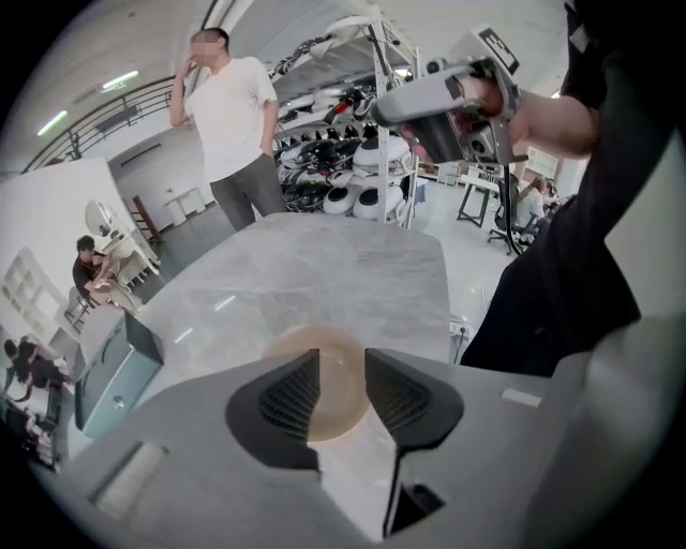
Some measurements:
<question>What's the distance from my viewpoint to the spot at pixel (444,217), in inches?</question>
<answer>106.0</answer>
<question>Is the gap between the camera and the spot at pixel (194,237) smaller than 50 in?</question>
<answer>no</answer>
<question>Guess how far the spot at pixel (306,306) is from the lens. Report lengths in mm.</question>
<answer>273</answer>
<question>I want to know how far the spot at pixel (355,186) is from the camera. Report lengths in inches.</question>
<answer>51.8</answer>
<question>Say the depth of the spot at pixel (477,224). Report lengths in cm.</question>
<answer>242.0</answer>
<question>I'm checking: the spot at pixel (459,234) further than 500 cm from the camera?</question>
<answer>no</answer>
